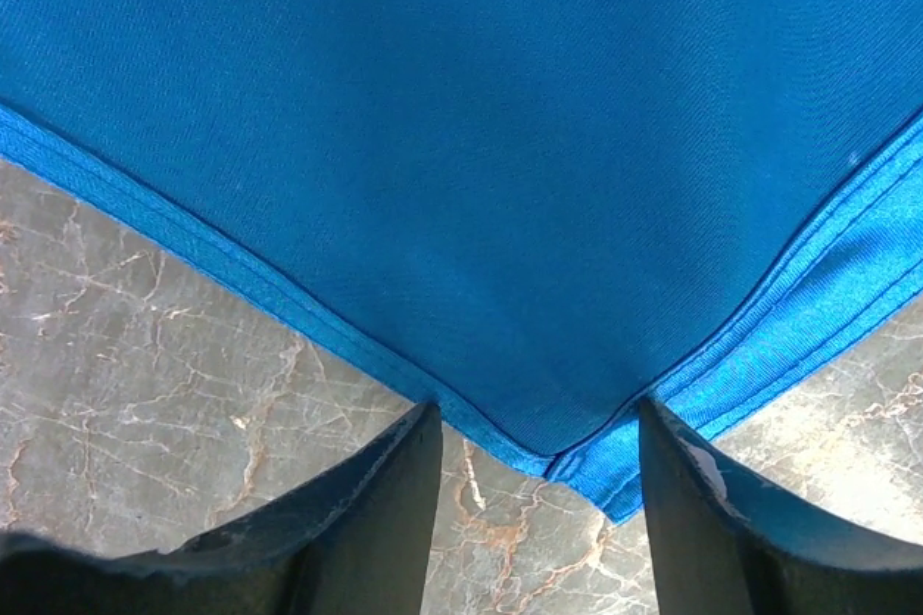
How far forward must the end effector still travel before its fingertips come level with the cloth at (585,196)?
The cloth at (585,196) is 2.1 centimetres ahead.

